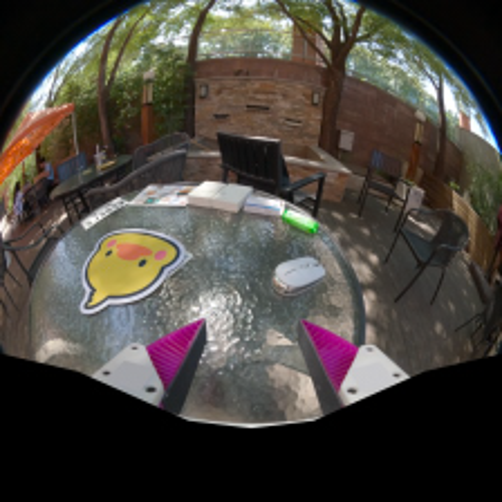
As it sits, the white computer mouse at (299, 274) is 0.021 m tall.
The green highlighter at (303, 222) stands 0.017 m high.
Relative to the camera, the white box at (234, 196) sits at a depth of 0.515 m.
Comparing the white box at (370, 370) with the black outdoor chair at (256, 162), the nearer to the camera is the white box.
